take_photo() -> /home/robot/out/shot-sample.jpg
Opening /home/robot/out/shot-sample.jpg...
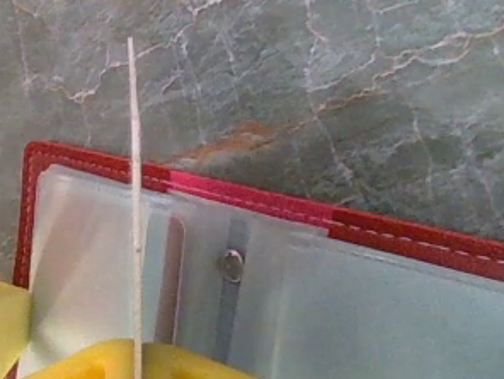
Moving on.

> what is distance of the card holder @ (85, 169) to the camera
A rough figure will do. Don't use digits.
one hundred seventy-three millimetres
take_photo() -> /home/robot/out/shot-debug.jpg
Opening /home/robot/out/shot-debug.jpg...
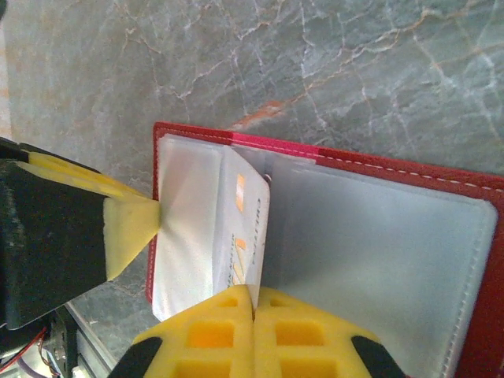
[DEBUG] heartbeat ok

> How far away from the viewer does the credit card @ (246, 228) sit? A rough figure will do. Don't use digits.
ninety-seven millimetres
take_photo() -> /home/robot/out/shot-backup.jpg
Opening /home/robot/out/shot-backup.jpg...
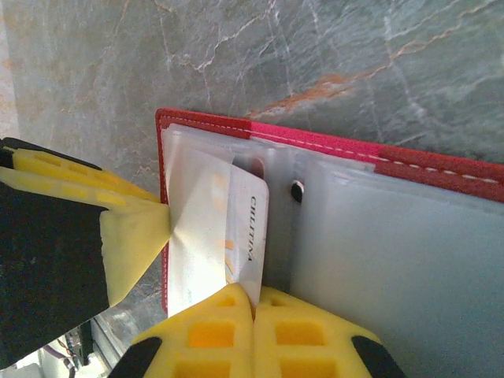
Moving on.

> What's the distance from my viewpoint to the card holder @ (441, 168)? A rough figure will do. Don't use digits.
fifty-nine millimetres
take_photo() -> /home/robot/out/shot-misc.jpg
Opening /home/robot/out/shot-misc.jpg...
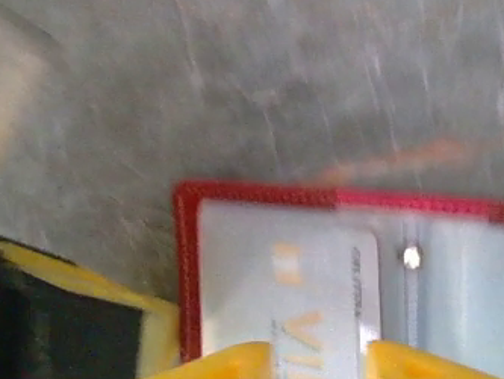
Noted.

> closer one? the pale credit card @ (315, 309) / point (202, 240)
the pale credit card @ (315, 309)
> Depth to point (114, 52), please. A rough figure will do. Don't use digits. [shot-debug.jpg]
two hundred four millimetres
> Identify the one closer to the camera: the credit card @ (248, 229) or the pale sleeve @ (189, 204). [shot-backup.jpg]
the credit card
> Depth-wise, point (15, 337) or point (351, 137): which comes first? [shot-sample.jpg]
point (351, 137)
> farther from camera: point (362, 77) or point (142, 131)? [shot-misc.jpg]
point (142, 131)
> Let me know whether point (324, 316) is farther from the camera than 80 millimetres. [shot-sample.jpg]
yep
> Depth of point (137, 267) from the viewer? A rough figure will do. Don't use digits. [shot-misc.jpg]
two hundred twenty millimetres
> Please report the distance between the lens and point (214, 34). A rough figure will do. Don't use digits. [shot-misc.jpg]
one hundred eighty-seven millimetres
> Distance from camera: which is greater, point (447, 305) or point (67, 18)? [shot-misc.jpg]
point (67, 18)
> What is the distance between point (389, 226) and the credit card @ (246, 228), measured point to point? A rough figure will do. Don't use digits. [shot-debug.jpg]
forty-two millimetres
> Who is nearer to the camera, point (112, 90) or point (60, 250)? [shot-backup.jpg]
point (60, 250)
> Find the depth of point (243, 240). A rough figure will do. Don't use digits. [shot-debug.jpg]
one hundred millimetres
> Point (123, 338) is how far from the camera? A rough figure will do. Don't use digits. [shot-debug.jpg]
two hundred thirty-two millimetres
